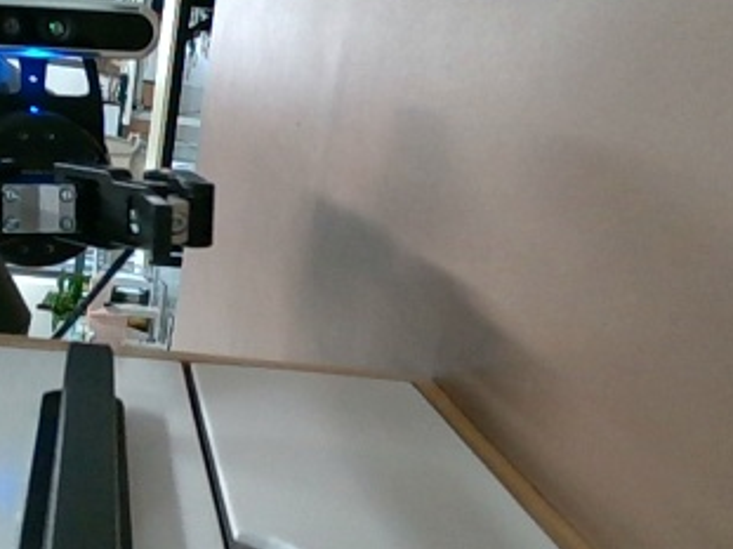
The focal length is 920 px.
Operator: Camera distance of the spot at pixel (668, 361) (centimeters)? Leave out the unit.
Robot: 26.7
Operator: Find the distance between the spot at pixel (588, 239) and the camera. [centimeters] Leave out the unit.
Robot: 31.3
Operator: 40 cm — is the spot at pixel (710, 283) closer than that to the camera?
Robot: Yep.
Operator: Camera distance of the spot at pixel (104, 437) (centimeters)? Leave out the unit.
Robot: 22.1
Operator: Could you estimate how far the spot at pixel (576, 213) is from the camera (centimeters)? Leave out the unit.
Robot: 32.1
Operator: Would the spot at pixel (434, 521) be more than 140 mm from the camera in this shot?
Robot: Yep.
